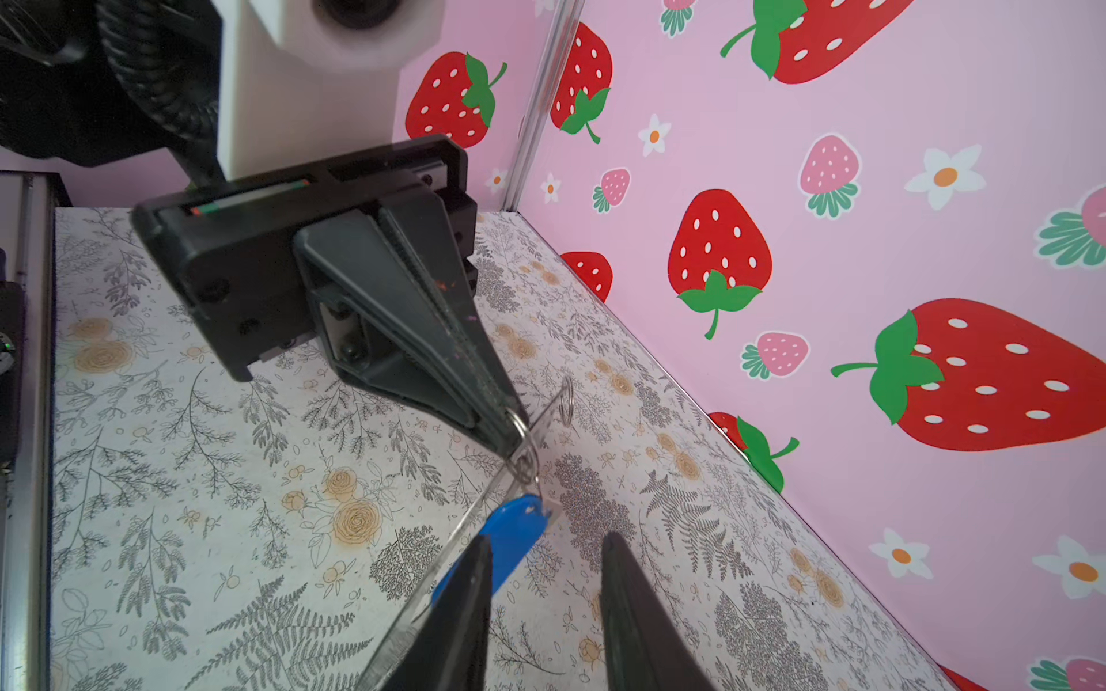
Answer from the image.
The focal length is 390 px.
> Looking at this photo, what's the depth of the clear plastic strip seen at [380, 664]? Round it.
The clear plastic strip seen at [380, 664] appears at a camera distance of 29 cm.
